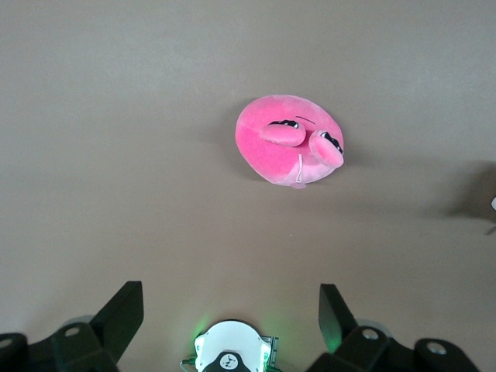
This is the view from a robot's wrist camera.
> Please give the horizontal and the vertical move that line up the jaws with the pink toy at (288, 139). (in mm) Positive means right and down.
[+60, -107]
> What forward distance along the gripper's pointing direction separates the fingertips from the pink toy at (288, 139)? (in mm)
242
